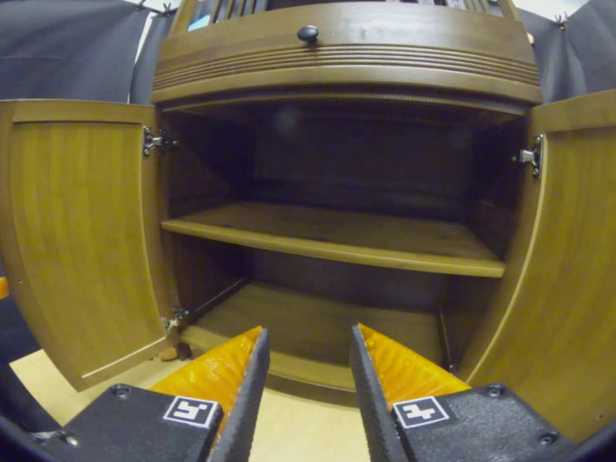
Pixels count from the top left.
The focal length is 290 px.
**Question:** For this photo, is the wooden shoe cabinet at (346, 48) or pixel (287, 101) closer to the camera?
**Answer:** The wooden shoe cabinet at (346, 48)

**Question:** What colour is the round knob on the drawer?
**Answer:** The drawer knob is black.

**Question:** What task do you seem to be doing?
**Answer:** Possibly opening or closing cabinet doors.

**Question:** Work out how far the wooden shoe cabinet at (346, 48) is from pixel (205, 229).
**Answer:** 346 mm

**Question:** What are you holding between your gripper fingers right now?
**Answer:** I'm not holding anything; the space between my fingers is empty.

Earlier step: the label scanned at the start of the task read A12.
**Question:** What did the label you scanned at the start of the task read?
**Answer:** The label read A12.

